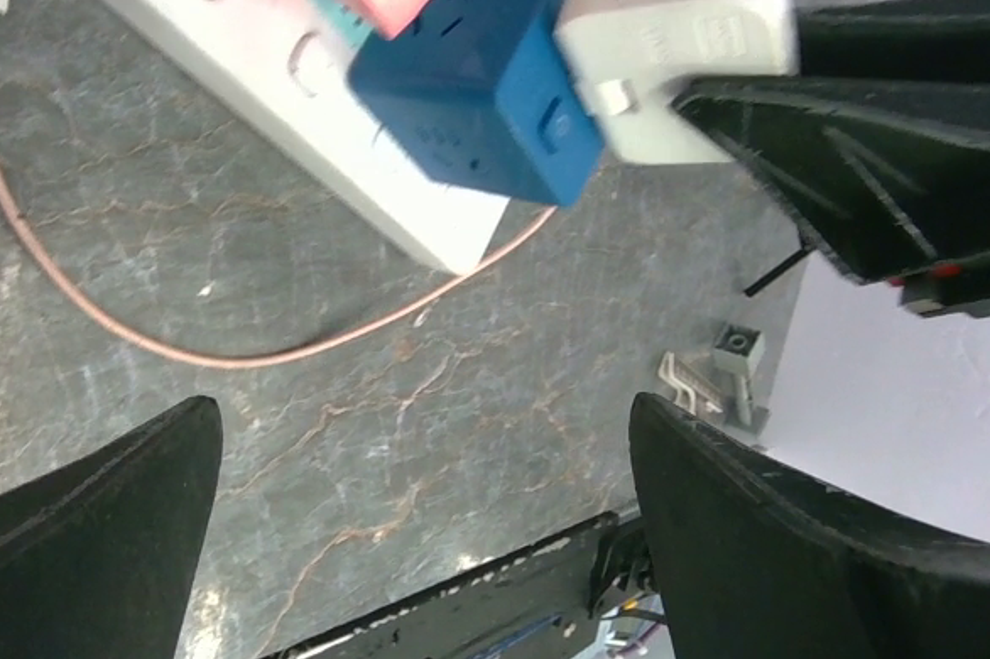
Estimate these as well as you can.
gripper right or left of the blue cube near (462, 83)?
left
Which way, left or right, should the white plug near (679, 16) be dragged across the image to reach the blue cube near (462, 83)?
left
